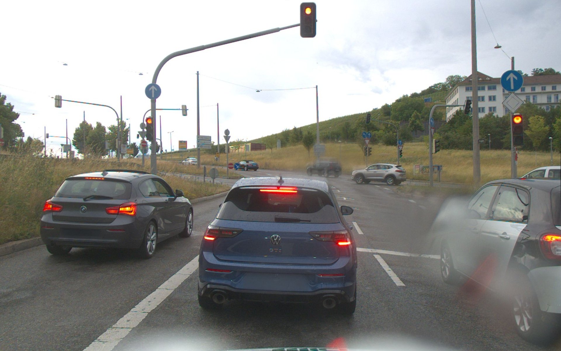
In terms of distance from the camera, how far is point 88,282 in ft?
21.1

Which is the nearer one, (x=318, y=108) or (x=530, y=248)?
(x=530, y=248)

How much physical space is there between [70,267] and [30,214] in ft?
10.4

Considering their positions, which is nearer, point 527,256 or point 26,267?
point 527,256

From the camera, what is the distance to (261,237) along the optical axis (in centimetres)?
465

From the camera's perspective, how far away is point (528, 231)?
4.80 metres

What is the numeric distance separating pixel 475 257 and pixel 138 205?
5.12 meters

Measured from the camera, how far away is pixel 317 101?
223 ft

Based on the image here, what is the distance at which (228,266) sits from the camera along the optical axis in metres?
4.65

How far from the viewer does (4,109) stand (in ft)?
225

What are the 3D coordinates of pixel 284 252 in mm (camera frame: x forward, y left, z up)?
(4619, 10, -743)

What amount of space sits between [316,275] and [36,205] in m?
7.80

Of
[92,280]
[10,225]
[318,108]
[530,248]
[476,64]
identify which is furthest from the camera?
[318,108]

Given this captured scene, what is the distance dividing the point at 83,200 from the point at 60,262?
1024mm

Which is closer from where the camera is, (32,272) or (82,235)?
(32,272)

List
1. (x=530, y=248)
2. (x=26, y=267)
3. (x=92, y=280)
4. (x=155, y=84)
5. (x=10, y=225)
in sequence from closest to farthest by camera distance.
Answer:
(x=530, y=248), (x=92, y=280), (x=26, y=267), (x=10, y=225), (x=155, y=84)

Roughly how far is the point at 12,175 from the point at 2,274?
17.7ft

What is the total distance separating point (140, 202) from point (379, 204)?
15933 millimetres

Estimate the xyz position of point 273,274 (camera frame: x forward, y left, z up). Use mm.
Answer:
(4598, 116, -945)

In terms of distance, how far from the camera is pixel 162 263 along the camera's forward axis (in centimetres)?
770

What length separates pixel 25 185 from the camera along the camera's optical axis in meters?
10.6

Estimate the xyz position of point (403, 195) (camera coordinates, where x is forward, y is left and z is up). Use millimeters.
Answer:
(27109, -6831, -1256)

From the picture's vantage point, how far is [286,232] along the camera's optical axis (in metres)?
4.67
